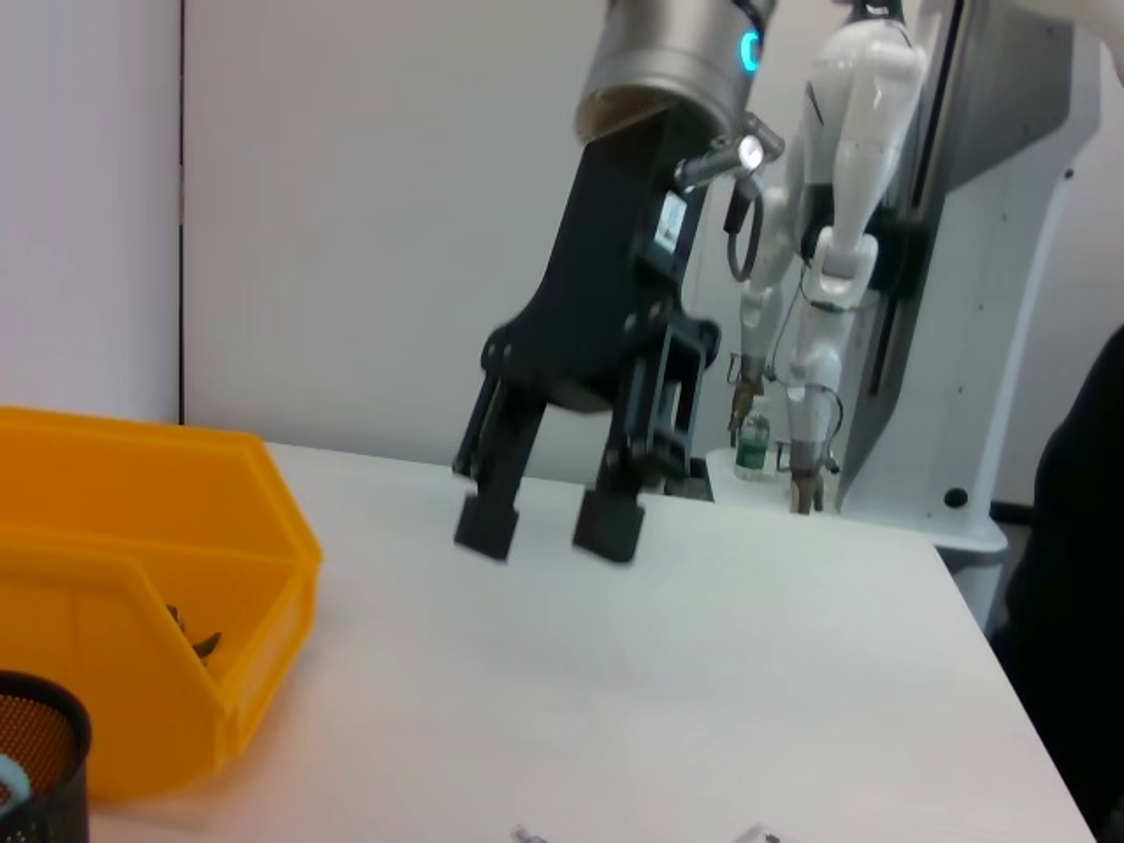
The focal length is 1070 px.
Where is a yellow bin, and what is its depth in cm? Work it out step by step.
Location: (153, 536)
Opposite edges: (160, 425), (160, 791)
Apparent span = 791 - 425 = 366 px
True span ~ 16.9 cm
Distance = focal length * true span / apparent span = 1070 * 16.9 / 366 = 49.4 cm
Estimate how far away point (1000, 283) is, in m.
1.915
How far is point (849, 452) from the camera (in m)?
2.067
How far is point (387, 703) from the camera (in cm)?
52.8
